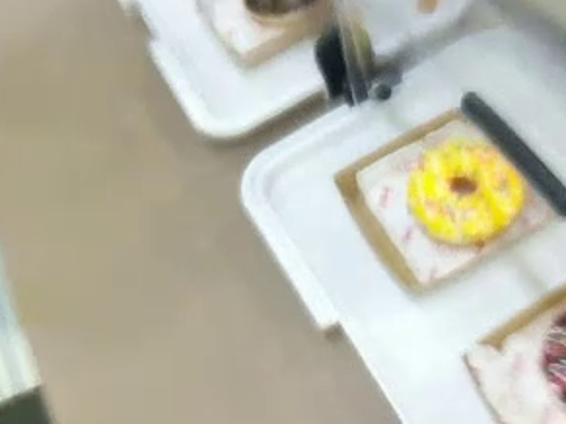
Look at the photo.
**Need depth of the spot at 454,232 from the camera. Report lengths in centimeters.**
53.5 cm.

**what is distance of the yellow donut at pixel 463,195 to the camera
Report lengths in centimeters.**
54.5 cm.

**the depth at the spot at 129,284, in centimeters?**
62.3 cm.

